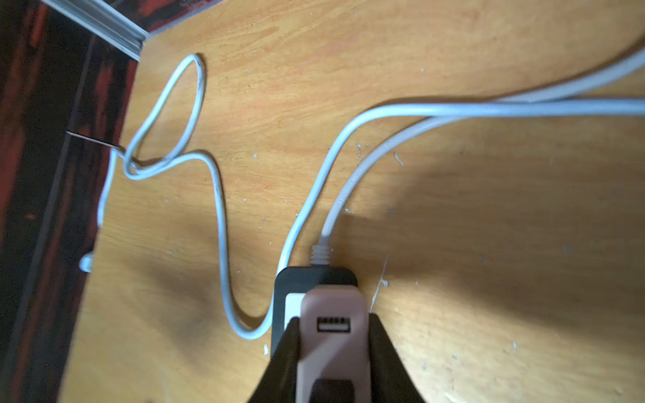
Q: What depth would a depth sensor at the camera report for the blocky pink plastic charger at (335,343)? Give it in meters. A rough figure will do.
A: 0.08
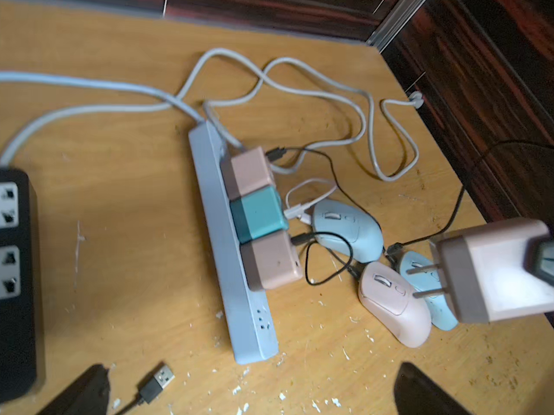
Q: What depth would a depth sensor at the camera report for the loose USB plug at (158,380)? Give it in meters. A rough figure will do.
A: 0.22
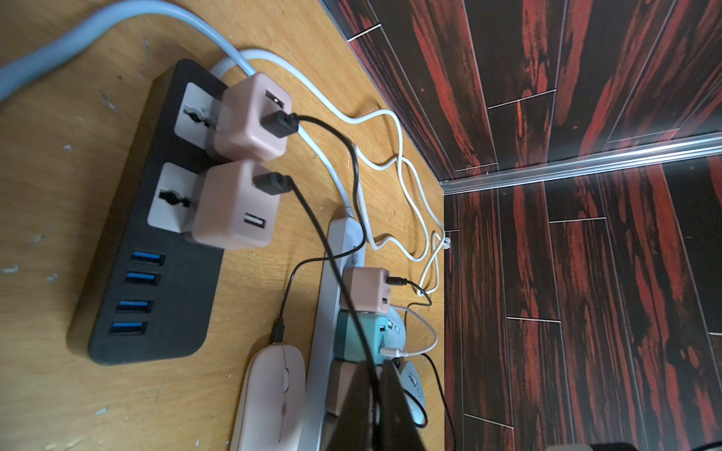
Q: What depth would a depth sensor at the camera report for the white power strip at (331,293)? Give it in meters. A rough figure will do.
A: 0.26
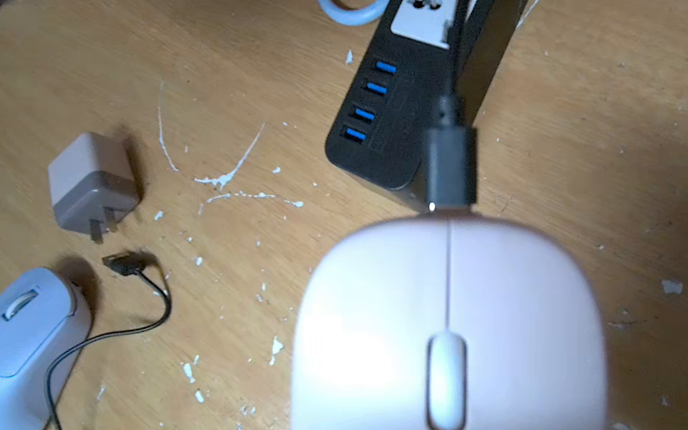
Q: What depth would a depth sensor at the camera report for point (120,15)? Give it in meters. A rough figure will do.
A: 0.36
